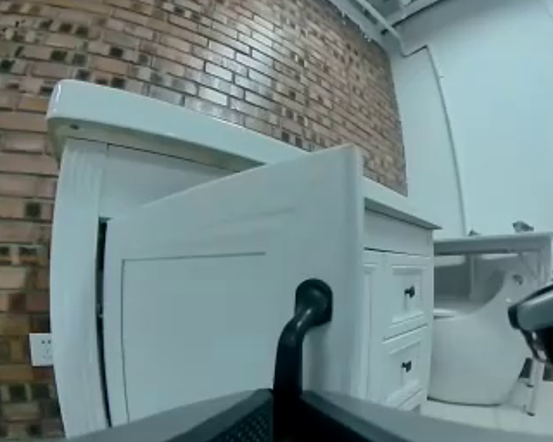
Q: The surface at x=320, y=95: less than 0.7 m from camera? Reply YES or NO.
A: NO
Q: The surface at x=356, y=69: less than 4 m from camera? Reply YES or NO.
A: YES
Q: The surface at x=128, y=69: less than 1 m from camera? Reply YES or NO.
A: YES
Q: The surface at x=42, y=159: less than 1.2 m from camera? Reply YES or NO.
A: YES
Q: The surface at x=299, y=47: less than 0.67 m from camera? Reply YES or NO.
A: NO
Q: The surface at x=216, y=106: less than 0.4 m from camera? Reply YES or NO.
A: NO
